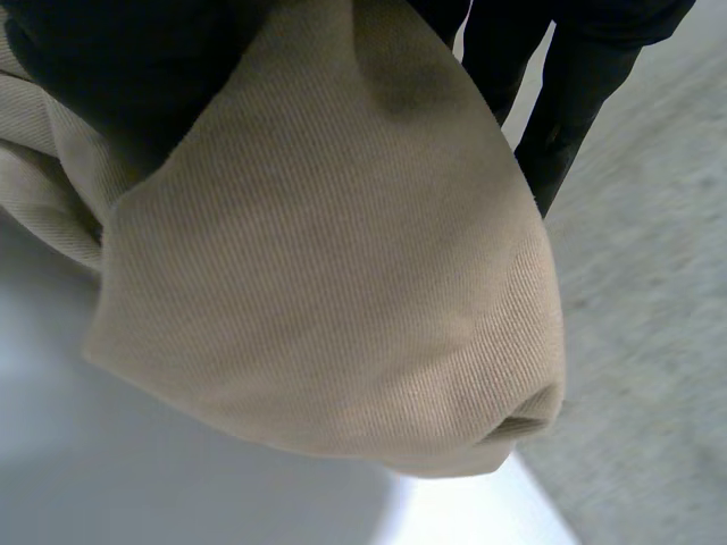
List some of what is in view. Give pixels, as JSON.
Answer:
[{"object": "cloth", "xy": [342, 285]}]

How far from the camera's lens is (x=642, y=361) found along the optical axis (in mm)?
487

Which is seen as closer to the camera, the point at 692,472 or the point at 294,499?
the point at 294,499

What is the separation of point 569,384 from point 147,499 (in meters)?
0.493

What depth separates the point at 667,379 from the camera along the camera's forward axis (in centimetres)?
47.3

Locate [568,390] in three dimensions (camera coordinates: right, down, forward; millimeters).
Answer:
(242, 140, 516)

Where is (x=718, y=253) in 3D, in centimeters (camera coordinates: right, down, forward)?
(38.4, -1.6, 47.4)

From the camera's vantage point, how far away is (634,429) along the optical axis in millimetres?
478

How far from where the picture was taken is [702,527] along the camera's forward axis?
437mm

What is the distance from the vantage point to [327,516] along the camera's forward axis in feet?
0.632

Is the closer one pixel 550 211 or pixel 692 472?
pixel 692 472

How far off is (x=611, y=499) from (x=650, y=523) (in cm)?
3.8

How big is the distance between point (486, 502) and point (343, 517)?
18.9cm

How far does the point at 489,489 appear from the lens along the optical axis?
36.3cm

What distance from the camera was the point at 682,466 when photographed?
45.3cm

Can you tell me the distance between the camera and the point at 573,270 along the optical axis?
0.538 m

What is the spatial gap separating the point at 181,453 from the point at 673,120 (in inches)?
24.06

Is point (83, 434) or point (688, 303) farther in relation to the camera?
point (688, 303)
